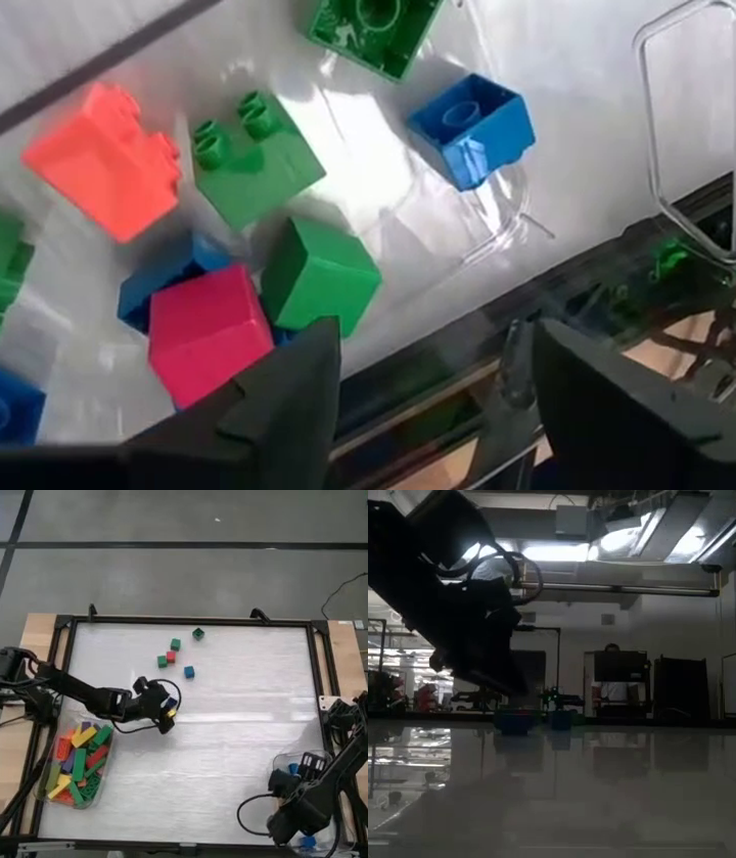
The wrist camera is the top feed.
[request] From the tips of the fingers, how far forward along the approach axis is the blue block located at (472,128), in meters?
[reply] 0.082 meters
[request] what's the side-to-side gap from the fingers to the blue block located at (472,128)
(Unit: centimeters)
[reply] Right 1.6 centimeters
